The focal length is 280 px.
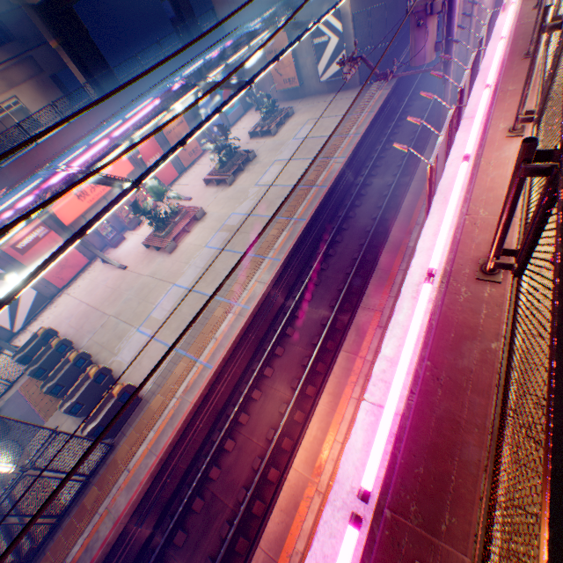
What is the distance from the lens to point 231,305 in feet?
44.1

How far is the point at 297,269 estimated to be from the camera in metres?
15.0

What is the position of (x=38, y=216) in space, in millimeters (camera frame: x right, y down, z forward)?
(-8256, -2195, 9555)

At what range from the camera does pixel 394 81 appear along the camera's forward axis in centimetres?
2306

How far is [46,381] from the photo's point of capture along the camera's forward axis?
12.4 metres

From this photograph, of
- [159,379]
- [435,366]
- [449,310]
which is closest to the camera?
[435,366]

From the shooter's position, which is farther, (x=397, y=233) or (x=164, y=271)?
(x=164, y=271)

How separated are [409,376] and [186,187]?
24.2 m

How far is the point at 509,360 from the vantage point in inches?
83.7

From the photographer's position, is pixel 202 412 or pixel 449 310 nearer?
pixel 449 310

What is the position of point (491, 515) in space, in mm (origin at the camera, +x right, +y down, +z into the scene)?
(1175, 1309, 1577)

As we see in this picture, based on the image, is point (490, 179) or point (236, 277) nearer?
point (490, 179)

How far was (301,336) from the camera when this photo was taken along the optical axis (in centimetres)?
1259

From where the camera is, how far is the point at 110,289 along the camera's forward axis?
17781 millimetres

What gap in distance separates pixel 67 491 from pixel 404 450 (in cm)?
1370

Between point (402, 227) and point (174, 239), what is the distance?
46.1 ft

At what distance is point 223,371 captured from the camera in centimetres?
1198

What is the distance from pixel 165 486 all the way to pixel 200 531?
6.34 feet

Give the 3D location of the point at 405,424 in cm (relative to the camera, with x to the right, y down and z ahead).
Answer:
(132, 153, 300)

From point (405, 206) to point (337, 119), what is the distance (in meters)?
12.5

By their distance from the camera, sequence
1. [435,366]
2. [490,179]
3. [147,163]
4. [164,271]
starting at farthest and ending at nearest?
[147,163] > [164,271] > [490,179] > [435,366]

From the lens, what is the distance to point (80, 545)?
908 cm

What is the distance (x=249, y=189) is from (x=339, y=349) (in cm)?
1336
